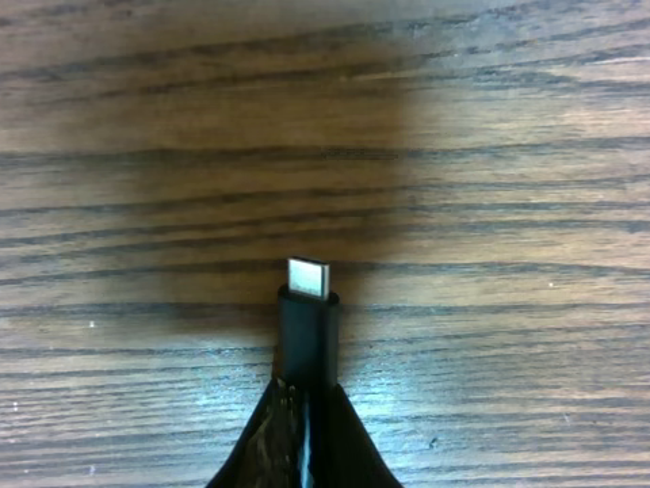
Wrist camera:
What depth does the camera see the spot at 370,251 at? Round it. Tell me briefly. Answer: The spot at 370,251 sits 3 in from the camera.
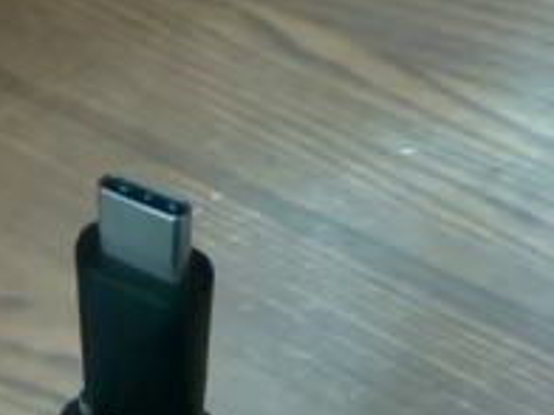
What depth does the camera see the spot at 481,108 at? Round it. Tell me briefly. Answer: The spot at 481,108 sits 15 in from the camera.
